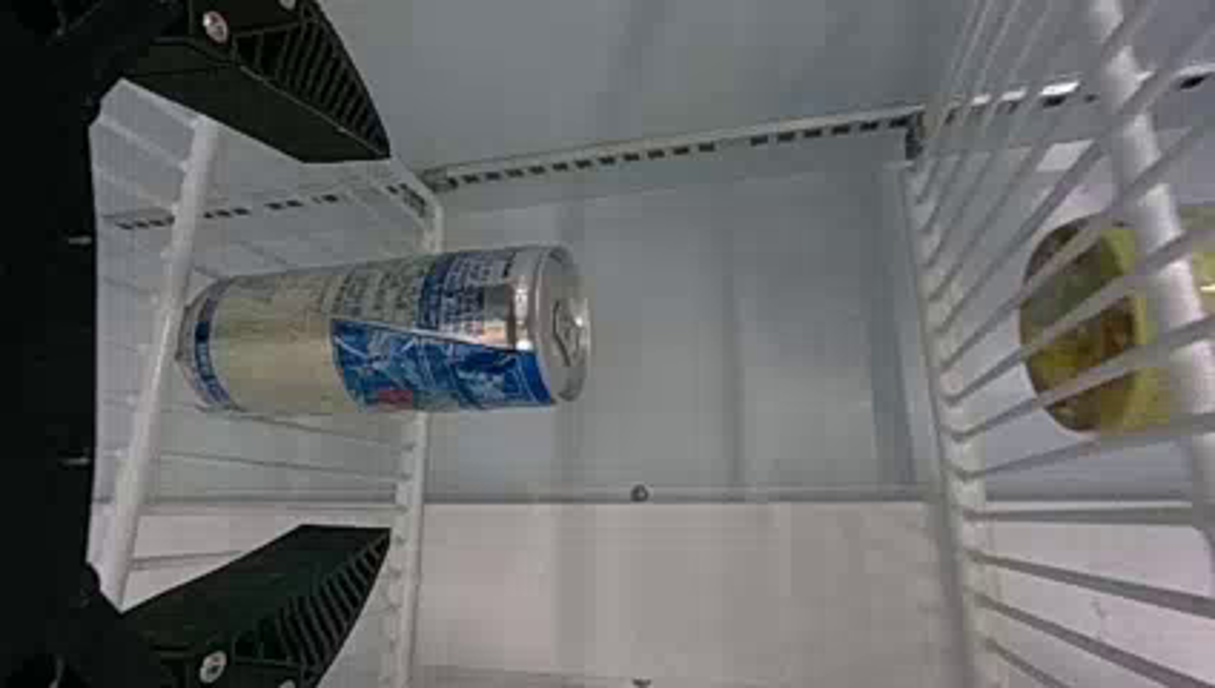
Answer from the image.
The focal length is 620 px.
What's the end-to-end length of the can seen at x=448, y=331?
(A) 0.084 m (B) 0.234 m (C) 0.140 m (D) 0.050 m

(C) 0.140 m

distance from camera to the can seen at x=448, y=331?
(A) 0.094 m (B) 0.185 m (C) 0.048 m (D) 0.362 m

(B) 0.185 m

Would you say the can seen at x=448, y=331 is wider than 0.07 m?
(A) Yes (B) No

(B) No

